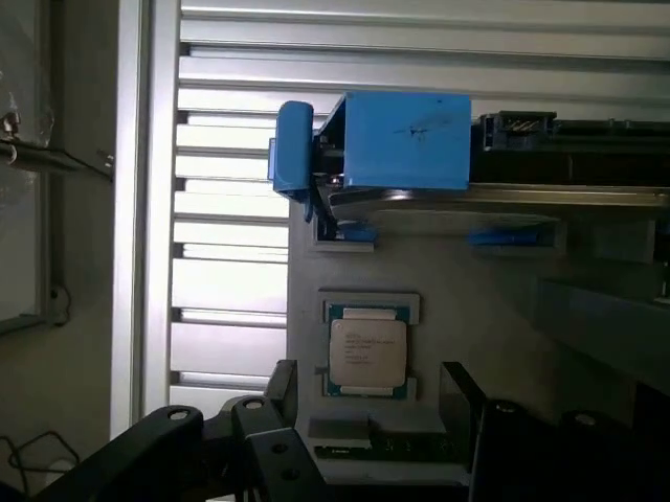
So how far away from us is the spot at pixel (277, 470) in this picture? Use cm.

roughly 7.3 centimeters

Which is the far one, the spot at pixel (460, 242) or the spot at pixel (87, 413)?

the spot at pixel (87, 413)

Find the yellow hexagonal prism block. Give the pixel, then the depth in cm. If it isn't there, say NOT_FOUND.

NOT_FOUND

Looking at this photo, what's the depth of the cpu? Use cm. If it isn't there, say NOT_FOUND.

roughly 22.6 centimeters

